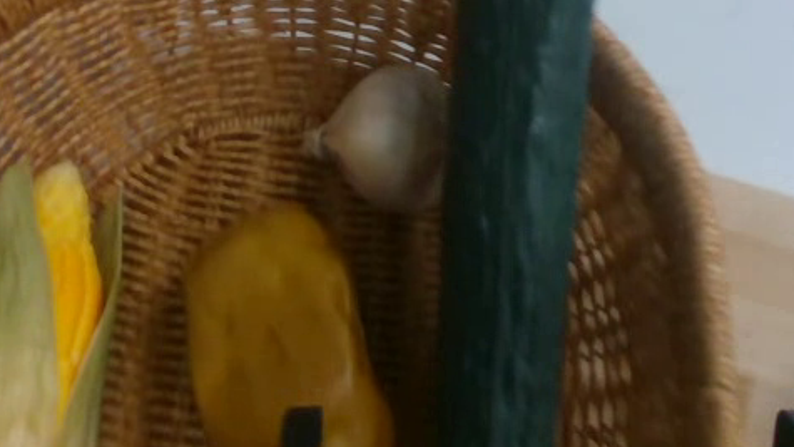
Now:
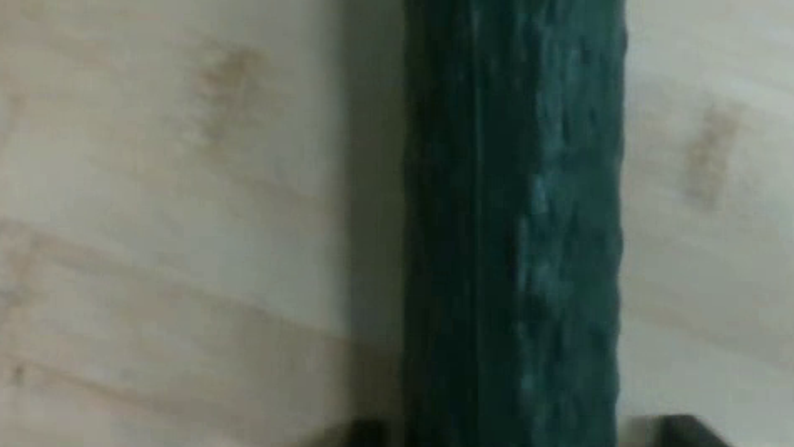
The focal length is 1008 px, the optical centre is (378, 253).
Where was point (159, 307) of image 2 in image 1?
out of view
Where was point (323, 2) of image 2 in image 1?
out of view
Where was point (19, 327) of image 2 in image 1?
out of view
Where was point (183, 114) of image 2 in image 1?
out of view
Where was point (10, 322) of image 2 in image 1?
out of view
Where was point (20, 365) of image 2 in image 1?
out of view
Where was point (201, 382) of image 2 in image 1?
out of view
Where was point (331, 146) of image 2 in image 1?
out of view
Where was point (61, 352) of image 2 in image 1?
out of view
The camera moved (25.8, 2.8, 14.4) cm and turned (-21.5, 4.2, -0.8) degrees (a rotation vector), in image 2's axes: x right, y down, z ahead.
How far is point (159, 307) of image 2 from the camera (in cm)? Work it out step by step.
In image 1: out of view, so can't triangulate
Depth ~ 20.0 cm
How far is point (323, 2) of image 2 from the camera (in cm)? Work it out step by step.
In image 1: out of view, so can't triangulate
Depth ~ 20.3 cm
